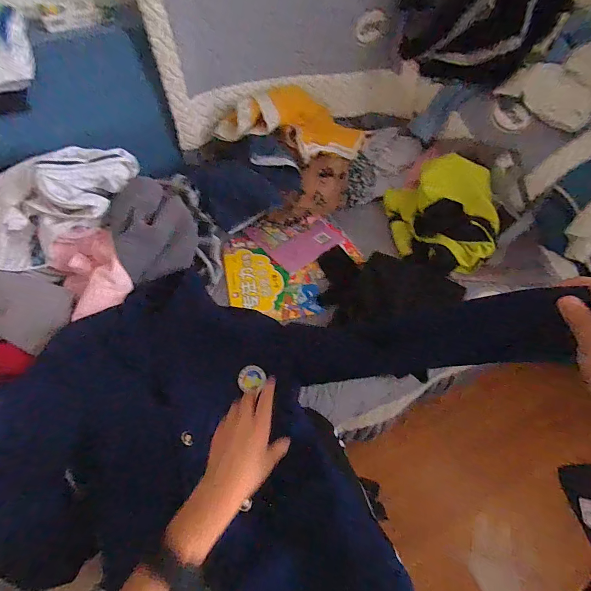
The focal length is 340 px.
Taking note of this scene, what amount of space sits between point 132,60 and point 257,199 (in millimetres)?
397

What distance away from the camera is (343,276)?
760 mm

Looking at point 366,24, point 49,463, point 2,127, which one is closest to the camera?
point 49,463

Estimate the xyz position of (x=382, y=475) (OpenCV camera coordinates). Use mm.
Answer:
(249, 517, 959)

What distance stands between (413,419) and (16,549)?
901 mm

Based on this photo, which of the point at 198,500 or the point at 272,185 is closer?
the point at 198,500

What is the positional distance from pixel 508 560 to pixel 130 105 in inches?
53.13

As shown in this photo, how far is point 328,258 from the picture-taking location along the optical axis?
2.570ft

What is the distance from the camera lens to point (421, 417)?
971mm

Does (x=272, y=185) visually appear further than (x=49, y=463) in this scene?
Yes

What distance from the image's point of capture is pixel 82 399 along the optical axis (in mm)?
506

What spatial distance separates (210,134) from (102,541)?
82.9 centimetres

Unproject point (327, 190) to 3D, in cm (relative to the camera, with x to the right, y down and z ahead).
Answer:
(7.3, -23.9, 80.2)

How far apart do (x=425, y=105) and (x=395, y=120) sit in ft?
0.27

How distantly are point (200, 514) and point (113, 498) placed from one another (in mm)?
283

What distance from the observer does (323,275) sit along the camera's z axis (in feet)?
2.48

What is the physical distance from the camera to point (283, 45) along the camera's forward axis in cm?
83.0

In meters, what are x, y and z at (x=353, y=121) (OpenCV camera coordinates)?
(0.166, -0.499, 1.020)

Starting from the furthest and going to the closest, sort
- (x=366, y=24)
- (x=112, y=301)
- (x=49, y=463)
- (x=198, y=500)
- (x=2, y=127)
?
(x=366, y=24), (x=2, y=127), (x=112, y=301), (x=49, y=463), (x=198, y=500)

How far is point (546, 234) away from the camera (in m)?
0.77

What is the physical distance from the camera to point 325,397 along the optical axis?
617 mm

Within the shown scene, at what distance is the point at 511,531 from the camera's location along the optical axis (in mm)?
783

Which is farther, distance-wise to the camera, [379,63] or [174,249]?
[379,63]
